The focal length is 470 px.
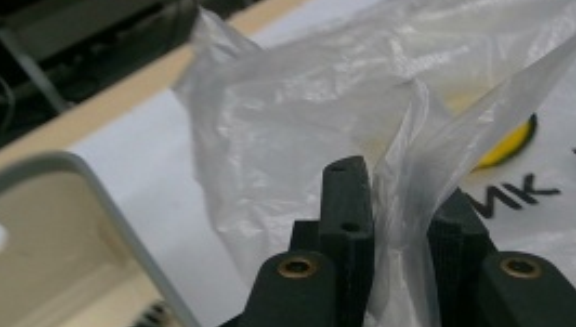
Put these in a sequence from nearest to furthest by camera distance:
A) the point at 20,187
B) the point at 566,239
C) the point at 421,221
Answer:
the point at 421,221
the point at 566,239
the point at 20,187

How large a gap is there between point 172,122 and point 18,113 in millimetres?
1610

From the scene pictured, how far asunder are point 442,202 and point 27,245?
10.31 inches

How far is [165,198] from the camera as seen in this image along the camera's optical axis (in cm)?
34.6

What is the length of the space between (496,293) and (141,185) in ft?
1.082

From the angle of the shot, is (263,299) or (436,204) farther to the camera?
(436,204)

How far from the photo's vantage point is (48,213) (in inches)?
10.94

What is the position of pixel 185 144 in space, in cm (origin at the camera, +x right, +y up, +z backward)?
(-7.9, 1.5, -38.3)

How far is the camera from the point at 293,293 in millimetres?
66

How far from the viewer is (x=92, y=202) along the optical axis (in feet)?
0.898

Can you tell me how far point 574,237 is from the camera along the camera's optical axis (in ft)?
0.745

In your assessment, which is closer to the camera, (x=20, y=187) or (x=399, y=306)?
(x=399, y=306)

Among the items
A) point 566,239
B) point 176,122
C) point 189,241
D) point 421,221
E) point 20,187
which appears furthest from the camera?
point 176,122

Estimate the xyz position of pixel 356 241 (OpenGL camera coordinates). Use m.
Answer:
(0.011, -0.013, -0.077)

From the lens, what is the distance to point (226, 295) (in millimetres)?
270

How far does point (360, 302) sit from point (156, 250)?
0.255 m

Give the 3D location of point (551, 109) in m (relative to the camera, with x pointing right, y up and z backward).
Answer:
(0.175, 0.037, -0.295)

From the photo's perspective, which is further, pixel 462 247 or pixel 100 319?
pixel 100 319

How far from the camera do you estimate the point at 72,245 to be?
293 millimetres

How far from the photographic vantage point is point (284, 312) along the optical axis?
6.2cm

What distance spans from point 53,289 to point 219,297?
0.105 metres

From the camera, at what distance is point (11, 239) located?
0.901 feet

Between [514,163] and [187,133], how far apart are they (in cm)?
25.0
